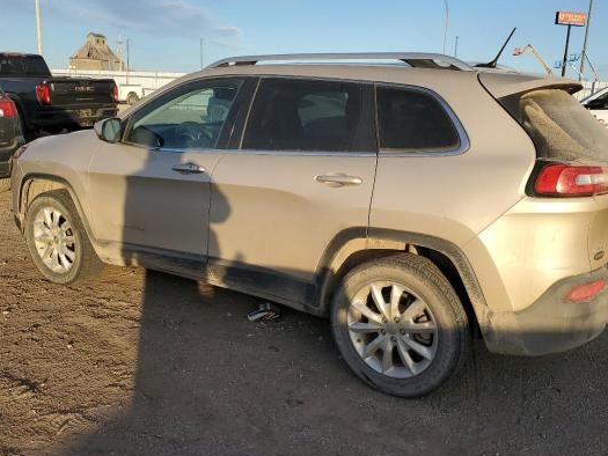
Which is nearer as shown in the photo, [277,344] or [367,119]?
[367,119]

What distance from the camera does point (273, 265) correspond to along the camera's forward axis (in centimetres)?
357

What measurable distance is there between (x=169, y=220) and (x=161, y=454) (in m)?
1.70

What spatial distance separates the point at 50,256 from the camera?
482cm

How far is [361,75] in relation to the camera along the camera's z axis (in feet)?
10.8

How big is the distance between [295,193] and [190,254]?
103 cm

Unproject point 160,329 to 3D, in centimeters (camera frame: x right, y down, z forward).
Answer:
(-100, 71, 406)

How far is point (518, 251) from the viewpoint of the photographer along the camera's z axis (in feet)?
8.91

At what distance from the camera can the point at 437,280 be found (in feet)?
9.82

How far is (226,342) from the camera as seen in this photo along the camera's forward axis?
153 inches

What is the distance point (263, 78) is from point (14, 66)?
10.9m

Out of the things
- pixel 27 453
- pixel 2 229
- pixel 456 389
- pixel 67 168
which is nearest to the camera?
pixel 27 453

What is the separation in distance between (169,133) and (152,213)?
2.13 feet

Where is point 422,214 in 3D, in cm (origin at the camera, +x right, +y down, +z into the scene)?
(61, -7, 292)

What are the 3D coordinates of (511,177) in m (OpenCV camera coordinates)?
(0.99, -0.24, 2.71)

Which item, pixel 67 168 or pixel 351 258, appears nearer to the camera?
pixel 351 258

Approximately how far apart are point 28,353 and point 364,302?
217 cm

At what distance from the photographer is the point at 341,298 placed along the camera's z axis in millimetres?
3322

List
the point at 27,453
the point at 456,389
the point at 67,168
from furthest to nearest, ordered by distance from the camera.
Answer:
the point at 67,168 → the point at 456,389 → the point at 27,453

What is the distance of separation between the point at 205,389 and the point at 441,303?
143 centimetres

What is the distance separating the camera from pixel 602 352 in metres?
3.73

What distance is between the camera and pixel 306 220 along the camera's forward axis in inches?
131

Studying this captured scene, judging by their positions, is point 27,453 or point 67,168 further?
point 67,168
